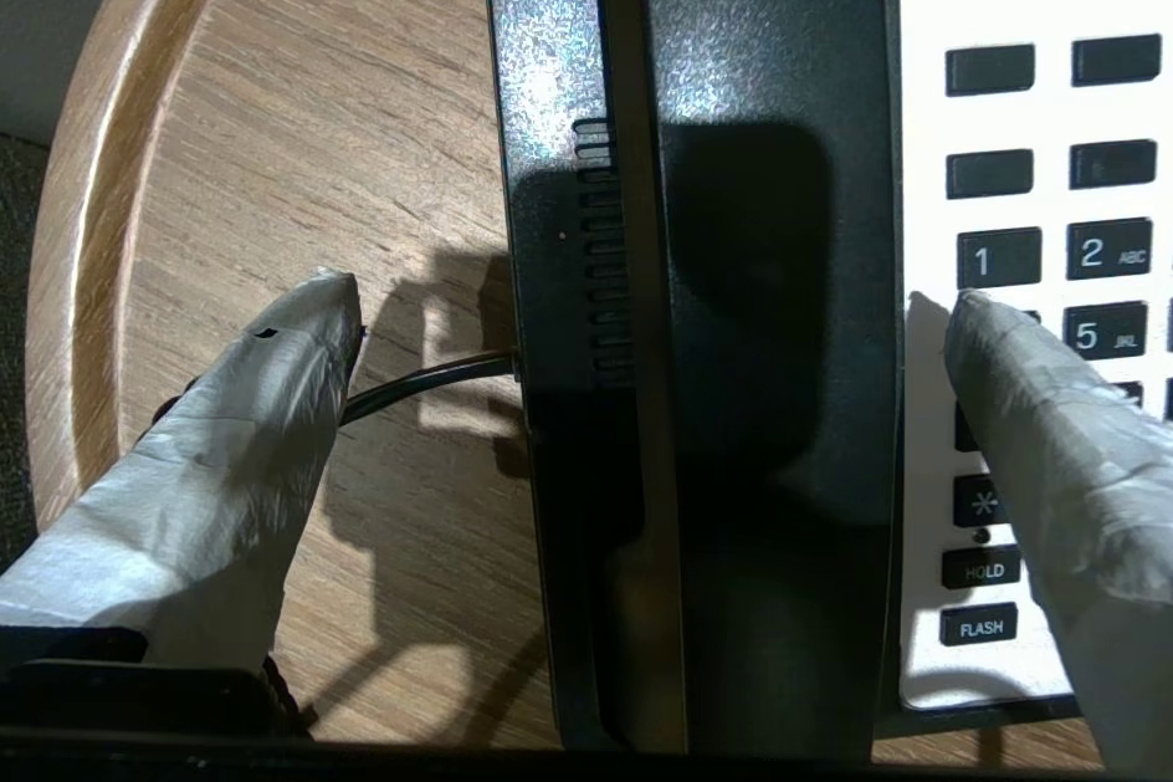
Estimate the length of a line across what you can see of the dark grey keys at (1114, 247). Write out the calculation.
True size: about 1.6 cm
Endpoints: (1067, 251), (1150, 245)
Size in the image = sqrt((1150 - 1067)^2 + (251 - 245)^2) = 83 px
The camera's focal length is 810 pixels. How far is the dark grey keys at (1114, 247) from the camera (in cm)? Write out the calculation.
Distance = focal length * true size / size in the image = 810 * 1.6 / 83 = 15.6 cm
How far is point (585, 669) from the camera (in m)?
0.17
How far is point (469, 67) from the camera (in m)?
0.17
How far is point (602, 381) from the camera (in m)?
0.16
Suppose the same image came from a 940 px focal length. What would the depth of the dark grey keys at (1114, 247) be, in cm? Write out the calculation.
Distance = focal length * true size / size in the image = 940 * 1.6 / 83 = 18.1 cm
